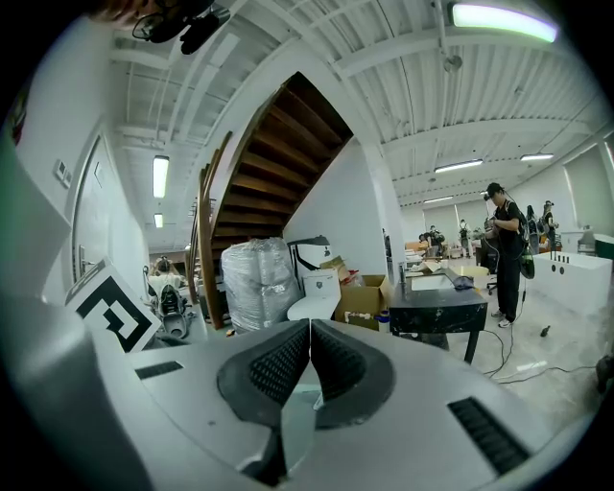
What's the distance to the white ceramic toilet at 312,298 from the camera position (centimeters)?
It's about 148.3 cm away.
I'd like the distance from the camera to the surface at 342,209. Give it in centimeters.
About 221.5 cm from the camera.
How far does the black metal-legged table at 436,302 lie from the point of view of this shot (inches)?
Its depth is about 24.3 in.
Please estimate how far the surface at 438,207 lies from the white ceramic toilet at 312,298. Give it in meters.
6.761 m or so.
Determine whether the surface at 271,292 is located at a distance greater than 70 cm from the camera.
yes
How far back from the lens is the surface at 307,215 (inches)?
Close to 102.4 in.
